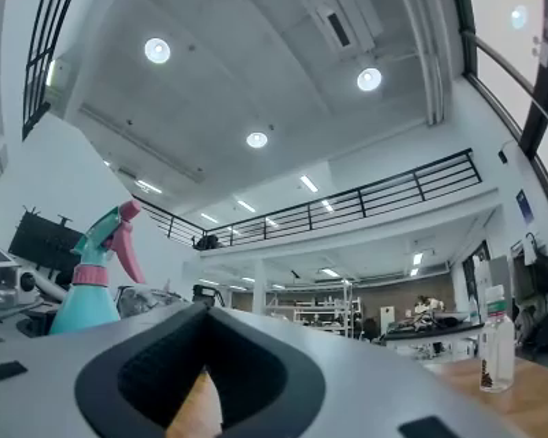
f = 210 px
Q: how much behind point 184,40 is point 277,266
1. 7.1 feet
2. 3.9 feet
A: 1.
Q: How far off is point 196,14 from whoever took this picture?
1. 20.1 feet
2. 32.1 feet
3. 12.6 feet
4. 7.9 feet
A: 4.
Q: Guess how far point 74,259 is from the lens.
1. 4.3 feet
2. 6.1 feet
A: 2.
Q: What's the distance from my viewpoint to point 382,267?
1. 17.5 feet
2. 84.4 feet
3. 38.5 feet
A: 1.
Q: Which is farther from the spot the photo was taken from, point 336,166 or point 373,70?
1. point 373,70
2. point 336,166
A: 2.
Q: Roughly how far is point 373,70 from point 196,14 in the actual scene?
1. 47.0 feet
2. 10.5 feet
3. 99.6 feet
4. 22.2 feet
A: 2.
